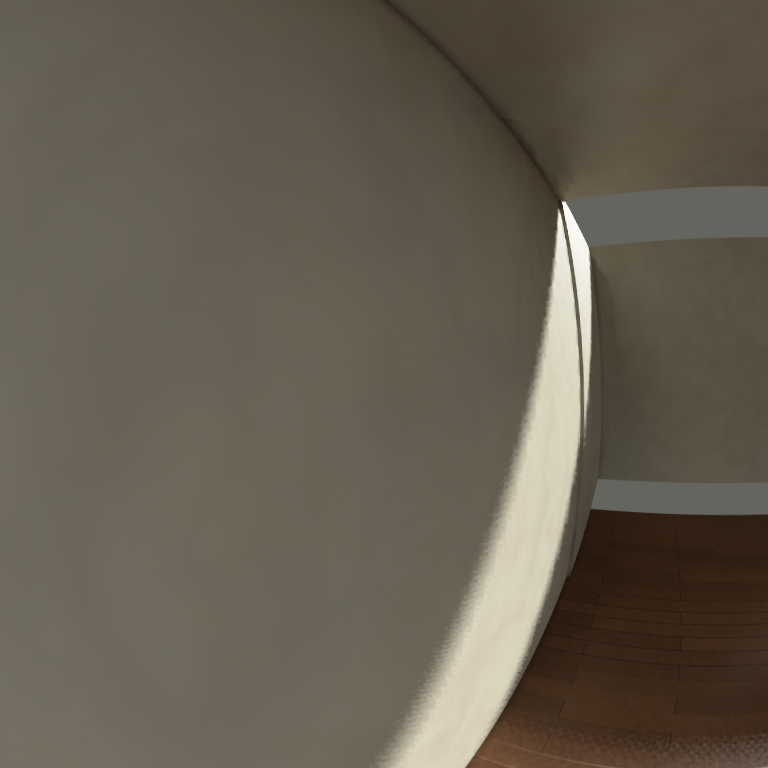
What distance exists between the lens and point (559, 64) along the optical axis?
2.448ft

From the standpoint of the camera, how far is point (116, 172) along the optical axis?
21.3cm

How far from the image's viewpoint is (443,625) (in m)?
0.680

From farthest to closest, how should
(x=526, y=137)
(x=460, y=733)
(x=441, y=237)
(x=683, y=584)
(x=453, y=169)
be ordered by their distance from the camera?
(x=683, y=584) > (x=526, y=137) > (x=460, y=733) > (x=453, y=169) > (x=441, y=237)

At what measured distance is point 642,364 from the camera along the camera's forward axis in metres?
3.670

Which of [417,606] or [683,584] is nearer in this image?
[417,606]

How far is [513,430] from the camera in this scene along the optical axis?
3.262 feet

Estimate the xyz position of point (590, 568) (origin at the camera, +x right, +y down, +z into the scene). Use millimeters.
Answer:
(1899, 1697, 2532)

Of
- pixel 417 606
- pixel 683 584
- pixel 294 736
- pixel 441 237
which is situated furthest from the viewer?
pixel 683 584

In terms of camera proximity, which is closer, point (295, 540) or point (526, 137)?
point (295, 540)

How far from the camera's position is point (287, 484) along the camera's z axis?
37.7 centimetres

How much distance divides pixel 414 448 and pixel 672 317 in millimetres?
4593

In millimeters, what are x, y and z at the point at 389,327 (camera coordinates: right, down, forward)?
(8, -85, 527)

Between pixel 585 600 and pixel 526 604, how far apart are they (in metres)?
1.472

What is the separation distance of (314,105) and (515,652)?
2.129 meters

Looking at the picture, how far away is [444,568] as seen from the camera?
670mm

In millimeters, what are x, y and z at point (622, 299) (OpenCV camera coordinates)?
(3063, -1085, 3702)

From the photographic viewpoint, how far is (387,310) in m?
0.523

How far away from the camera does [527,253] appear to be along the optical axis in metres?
1.208

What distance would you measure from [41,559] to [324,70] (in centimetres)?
71.9

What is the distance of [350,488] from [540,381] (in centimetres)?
105.3

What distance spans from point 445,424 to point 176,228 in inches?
21.60

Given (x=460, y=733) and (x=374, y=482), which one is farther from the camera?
(x=460, y=733)
